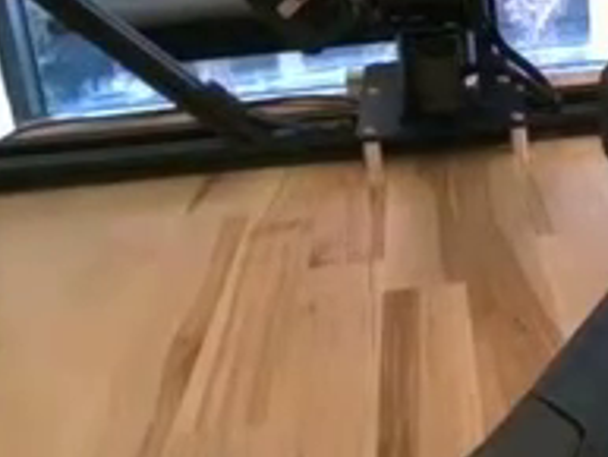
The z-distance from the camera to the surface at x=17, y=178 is 81 centimeters.
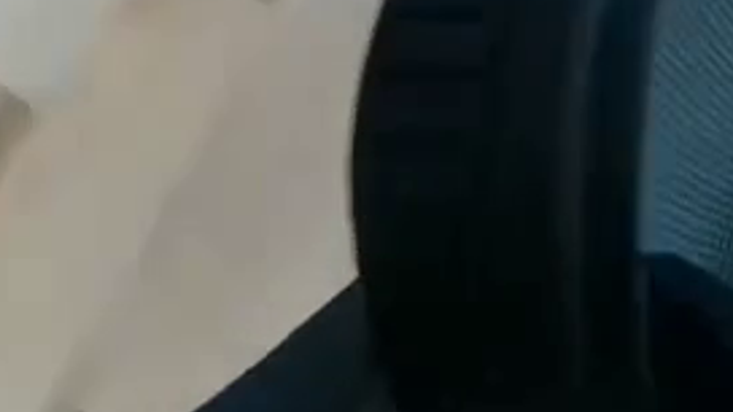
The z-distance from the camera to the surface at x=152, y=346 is 23 centimeters.
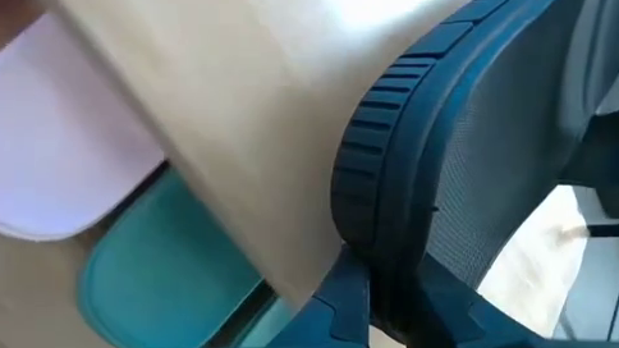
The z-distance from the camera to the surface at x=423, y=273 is 9 centimeters.
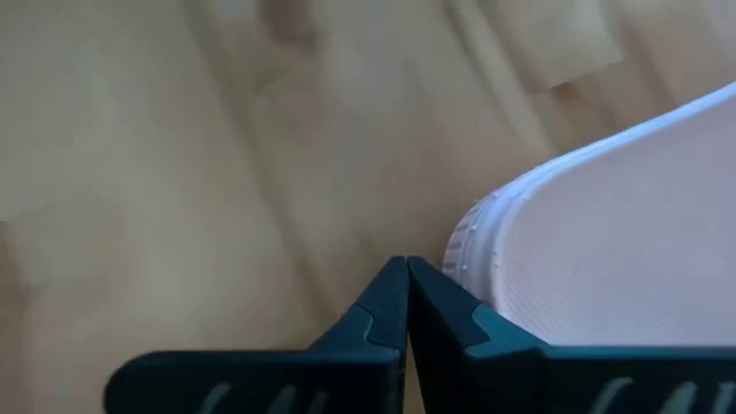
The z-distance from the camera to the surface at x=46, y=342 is 10 centimeters.
